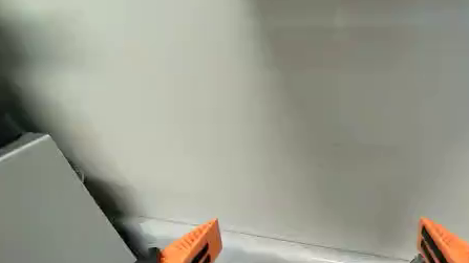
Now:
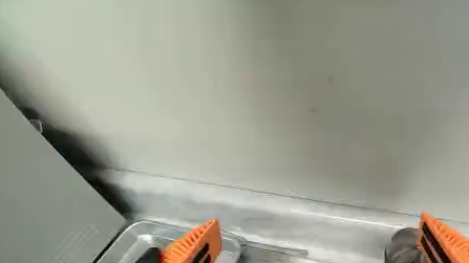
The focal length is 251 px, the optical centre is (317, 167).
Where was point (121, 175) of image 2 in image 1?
[144, 222]
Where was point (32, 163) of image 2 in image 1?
[73, 209]
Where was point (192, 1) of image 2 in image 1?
[231, 85]
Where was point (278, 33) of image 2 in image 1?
[297, 108]
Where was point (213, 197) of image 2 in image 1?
[227, 243]
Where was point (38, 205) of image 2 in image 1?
[71, 248]
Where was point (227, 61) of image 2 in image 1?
[253, 128]
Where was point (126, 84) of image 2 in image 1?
[165, 143]
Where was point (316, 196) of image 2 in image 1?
[323, 242]
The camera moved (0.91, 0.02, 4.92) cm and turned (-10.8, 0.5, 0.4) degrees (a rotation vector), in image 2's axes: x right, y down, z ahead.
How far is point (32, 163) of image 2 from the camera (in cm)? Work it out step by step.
In image 1: (73, 209)
Lens distortion: too large to triangulate
Depth by eye ≈ 31.8 cm
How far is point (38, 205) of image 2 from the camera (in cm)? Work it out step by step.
In image 1: (71, 248)
Lens distortion: too large to triangulate
Depth by eye ≈ 33.1 cm
